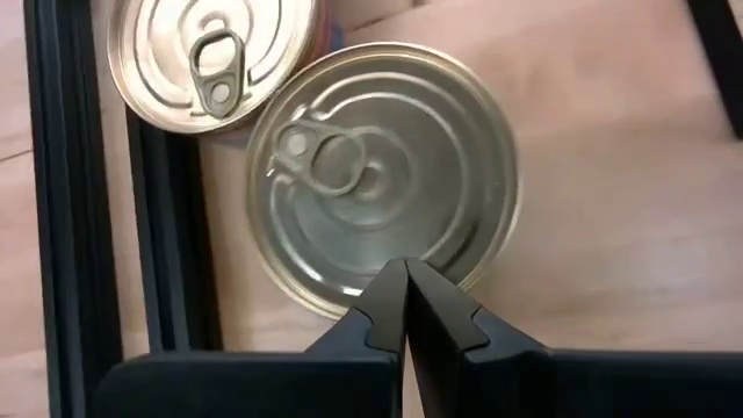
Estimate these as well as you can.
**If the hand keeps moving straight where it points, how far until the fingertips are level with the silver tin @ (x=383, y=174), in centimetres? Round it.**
3

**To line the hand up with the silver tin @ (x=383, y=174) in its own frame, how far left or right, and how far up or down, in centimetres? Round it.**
left 1 and up 2

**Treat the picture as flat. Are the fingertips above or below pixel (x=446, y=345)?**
above

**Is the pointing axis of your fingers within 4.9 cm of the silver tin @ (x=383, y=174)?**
yes

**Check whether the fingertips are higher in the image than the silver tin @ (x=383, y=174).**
no

